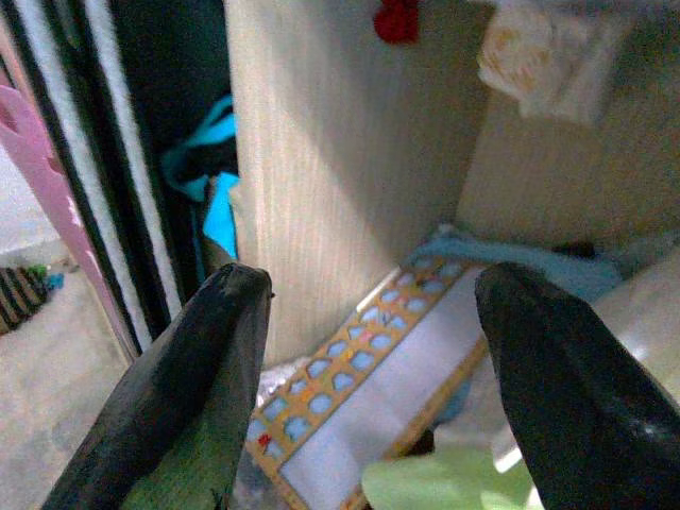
[request] What is the range offset of the spot at <292, 205> behind the spot at <221, 338>? (in cm)
[reply] 39.7 centimeters
